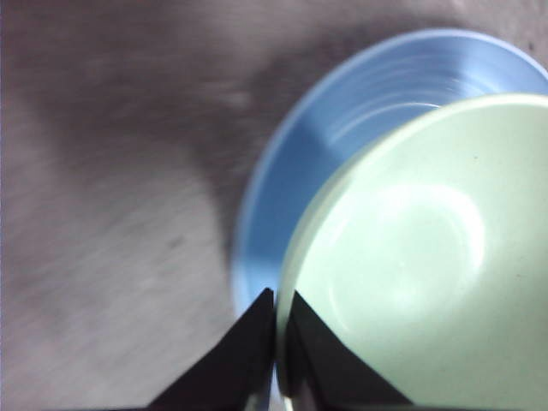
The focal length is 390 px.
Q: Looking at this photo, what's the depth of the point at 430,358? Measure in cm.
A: 16.8 cm
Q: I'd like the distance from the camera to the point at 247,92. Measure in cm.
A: 17.6 cm
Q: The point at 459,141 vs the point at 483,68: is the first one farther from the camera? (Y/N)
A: N
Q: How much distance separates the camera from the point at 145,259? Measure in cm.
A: 17.4 cm
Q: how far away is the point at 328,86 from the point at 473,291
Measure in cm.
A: 11.0 cm
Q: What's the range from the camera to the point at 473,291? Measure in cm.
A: 17.3 cm
